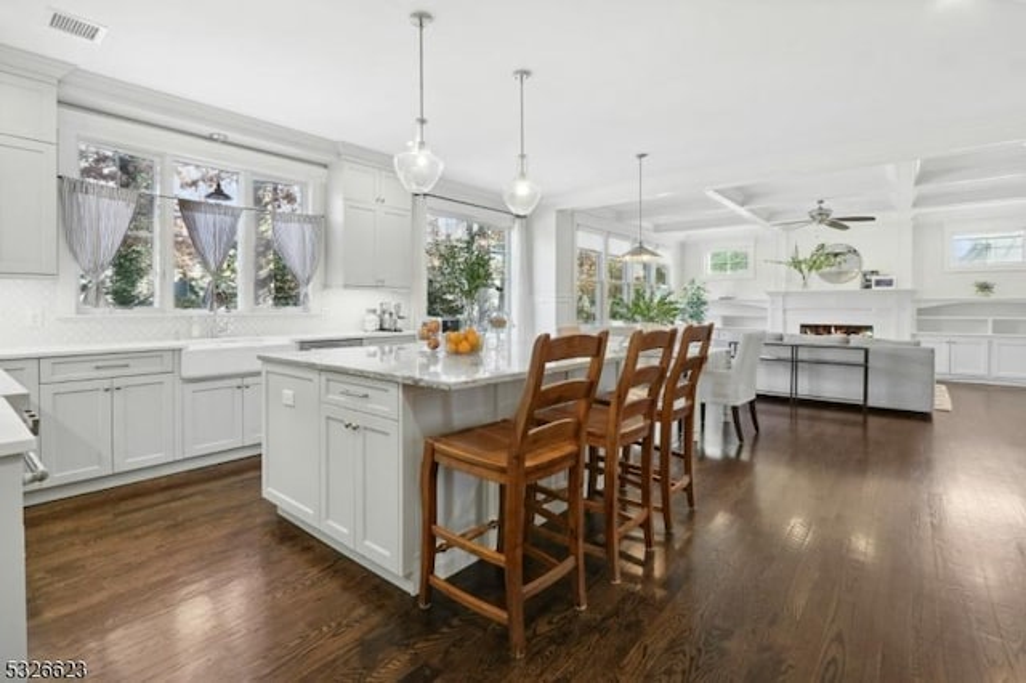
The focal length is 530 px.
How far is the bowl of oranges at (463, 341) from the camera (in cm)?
278.3
